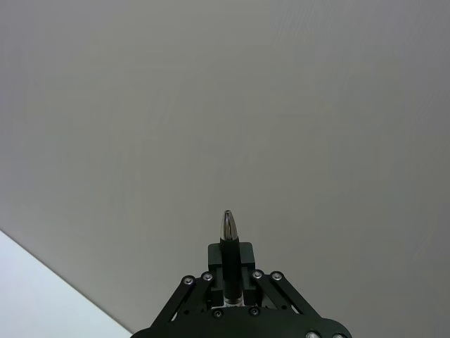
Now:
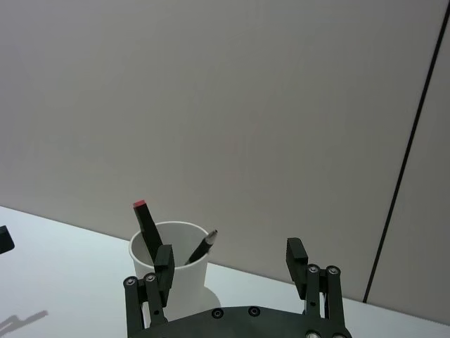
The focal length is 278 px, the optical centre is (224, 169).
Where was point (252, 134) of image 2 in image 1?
[300, 271]
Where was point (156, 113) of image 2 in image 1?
[173, 185]
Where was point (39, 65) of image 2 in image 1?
[40, 63]
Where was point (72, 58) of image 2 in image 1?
[82, 71]
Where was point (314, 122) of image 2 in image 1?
[404, 302]
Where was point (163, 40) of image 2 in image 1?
[210, 96]
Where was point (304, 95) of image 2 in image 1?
[403, 260]
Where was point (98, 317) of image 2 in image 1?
out of view
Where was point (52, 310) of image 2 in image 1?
out of view
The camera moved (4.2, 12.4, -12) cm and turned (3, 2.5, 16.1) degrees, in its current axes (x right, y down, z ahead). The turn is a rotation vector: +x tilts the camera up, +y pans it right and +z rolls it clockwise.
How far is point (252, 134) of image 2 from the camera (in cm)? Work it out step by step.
Same point in image 1: (300, 271)
Lens distortion: small
With the camera's turn undone = (300, 271) rotated by (-3, -2.5, -16.1) degrees = (316, 262)
Parallax in y = 262 - 134 = 128 px
Pixels from centre = 262 - 169 = 93 px
Depth = (focal length * move down - pixels from centre * move ahead) / parallax = (278 * 12.4 - 93 * (-12)) / 128 = (3447.2 - (-1116)) / 128 = 4563.2 / 128 = 35.6 cm
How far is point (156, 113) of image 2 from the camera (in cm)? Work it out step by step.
Same point in image 1: (173, 185)
Lens distortion: small
With the camera's turn undone = (173, 185) rotated by (-3, -2.5, -16.1) degrees = (169, 215)
Parallax in y = 215 - 113 = 102 px
Pixels from centre = 215 - 169 = 46 px
Depth = (focal length * move down - pixels from centre * move ahead) / parallax = (278 * 12.4 - 46 * (-12)) / 102 = (3447.2 - (-552)) / 102 = 3999.2 / 102 = 39.2 cm
